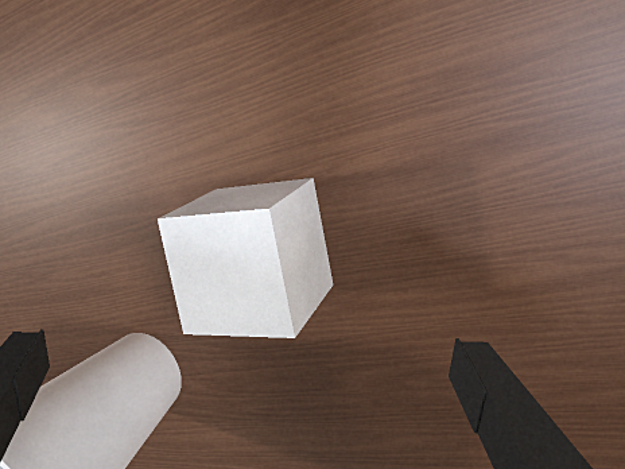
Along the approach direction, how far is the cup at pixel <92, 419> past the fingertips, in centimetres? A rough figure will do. 7
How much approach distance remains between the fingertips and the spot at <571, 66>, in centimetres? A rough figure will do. 8
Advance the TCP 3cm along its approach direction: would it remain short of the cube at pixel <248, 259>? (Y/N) Y
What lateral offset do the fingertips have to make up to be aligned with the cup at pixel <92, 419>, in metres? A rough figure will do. 0.07 to the left
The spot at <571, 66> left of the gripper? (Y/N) N
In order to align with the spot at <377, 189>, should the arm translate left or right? right
